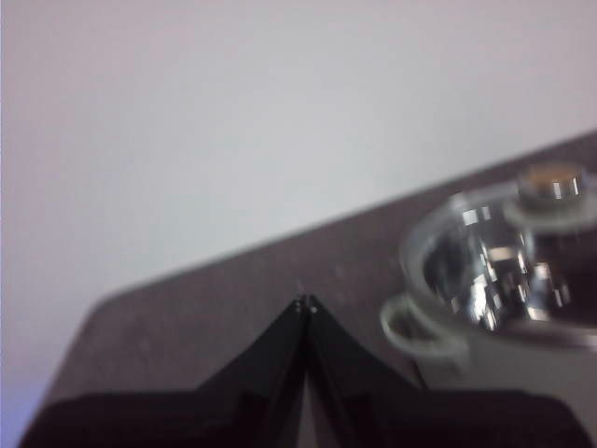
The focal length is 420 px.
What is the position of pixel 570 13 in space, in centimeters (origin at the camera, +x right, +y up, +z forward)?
(48.1, 38.4, 76.8)

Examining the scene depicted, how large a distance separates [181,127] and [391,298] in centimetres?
45.0

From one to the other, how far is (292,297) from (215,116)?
0.34m

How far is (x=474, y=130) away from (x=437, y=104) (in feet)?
0.32

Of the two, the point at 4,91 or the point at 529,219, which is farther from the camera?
the point at 4,91

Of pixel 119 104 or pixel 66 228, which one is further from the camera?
pixel 66 228

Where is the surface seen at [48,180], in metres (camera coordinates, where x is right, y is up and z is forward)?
(-0.437, 0.074, 0.722)

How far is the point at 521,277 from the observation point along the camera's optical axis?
0.42 meters

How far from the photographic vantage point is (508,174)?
2.639 ft

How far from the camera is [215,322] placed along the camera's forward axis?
25.23 inches

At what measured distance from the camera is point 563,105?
2.756ft

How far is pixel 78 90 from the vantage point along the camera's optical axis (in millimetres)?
680

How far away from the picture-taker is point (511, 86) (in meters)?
0.80

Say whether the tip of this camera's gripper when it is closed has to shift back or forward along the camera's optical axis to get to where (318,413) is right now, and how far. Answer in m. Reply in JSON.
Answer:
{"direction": "back", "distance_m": 0.030}

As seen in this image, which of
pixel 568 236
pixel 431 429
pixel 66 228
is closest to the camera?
pixel 431 429

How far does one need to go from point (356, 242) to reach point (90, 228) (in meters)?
0.47

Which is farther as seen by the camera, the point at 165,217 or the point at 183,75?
the point at 165,217

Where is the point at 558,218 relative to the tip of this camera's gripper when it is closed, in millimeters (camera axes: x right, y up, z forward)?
(183, 31, 176)

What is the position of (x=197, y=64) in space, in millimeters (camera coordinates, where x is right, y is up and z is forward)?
(-177, 261, 694)

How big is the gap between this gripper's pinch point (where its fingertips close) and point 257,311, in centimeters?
51.5

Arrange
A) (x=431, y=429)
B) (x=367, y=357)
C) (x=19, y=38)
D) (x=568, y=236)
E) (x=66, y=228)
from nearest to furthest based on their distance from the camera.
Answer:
(x=431, y=429) < (x=367, y=357) < (x=568, y=236) < (x=19, y=38) < (x=66, y=228)

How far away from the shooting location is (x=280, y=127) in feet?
2.48

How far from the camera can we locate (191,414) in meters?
0.05

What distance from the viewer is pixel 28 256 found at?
2.495 ft

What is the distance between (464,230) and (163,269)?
587 mm

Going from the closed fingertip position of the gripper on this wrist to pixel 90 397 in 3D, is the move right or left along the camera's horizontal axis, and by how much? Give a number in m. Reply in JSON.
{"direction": "left", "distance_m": 0.029}

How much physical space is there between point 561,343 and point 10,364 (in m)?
0.94
